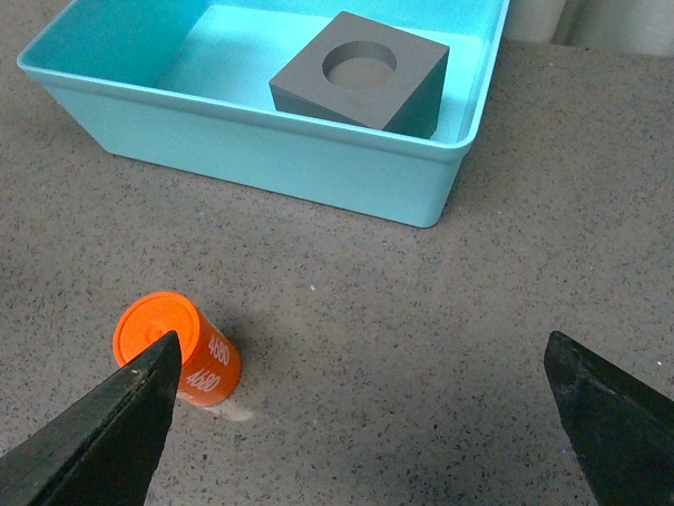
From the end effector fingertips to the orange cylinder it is 0.151 m.
